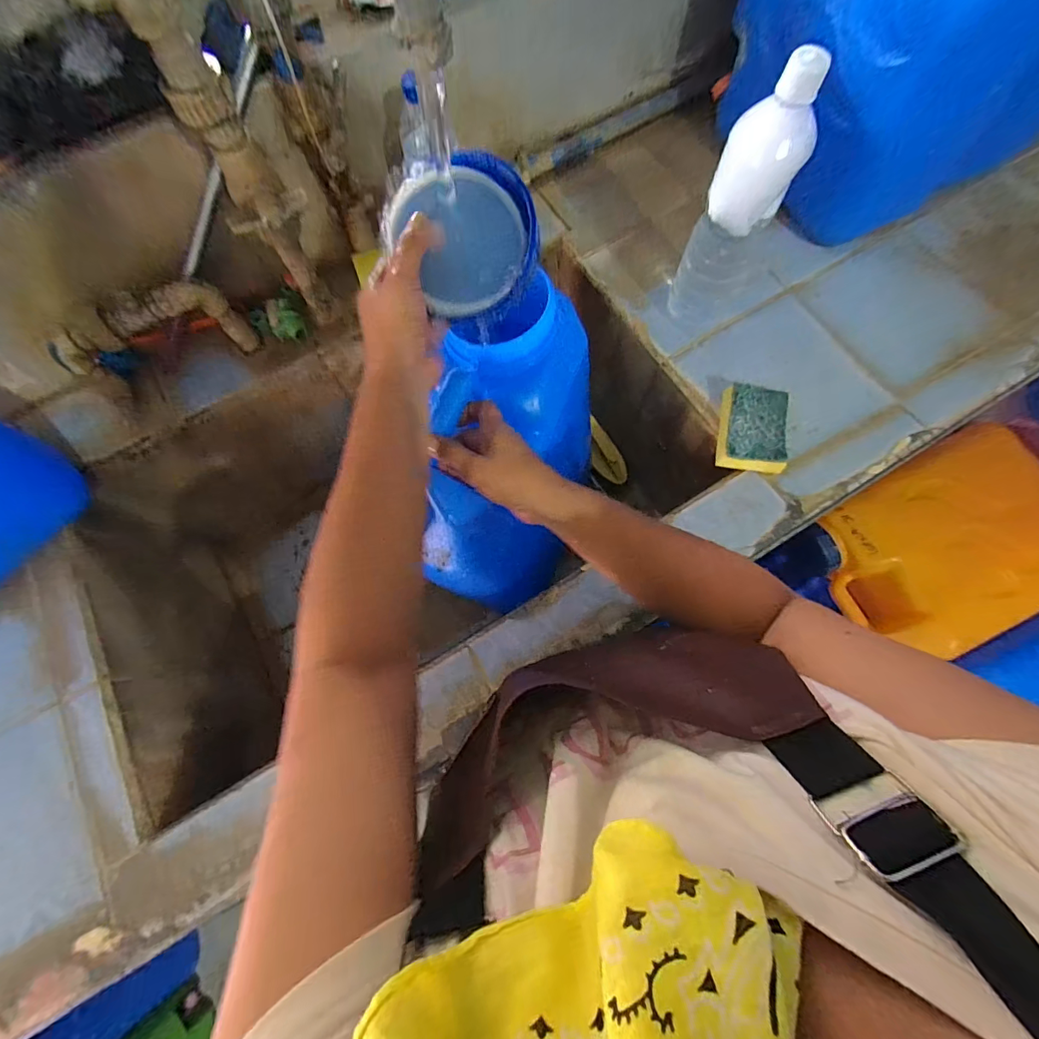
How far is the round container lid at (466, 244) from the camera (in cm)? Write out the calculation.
Edge pixels: (406, 179), (495, 309)
Real size ≈ 12.2 cm
Size in the image = √((495 − 406)² + (309 − 179)²) = 158 px
Focal length ≈ 440 px
Depth = focal length × real size / size in the image = 440 × 12.2 / 158 = 34.0 cm
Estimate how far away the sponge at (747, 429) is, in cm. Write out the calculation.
Edge pixels: (752, 385), (752, 472)
Real size ≈ 10.3 cm
Size in the image = 472 − 385 = 87 px
Depth = focal length × real size / size in the image = 440 × 10.3 / 87 = 52.1 cm
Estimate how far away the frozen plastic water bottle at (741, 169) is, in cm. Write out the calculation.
Edge pixels: (812, 44), (694, 322)
Real size ≈ 32.4 cm
Size in the image = √((812 − 694)² + (322 − 44)²) = 302 px
Depth = focal length × real size / size in the image = 440 × 32.4 / 302 = 47.2 cm
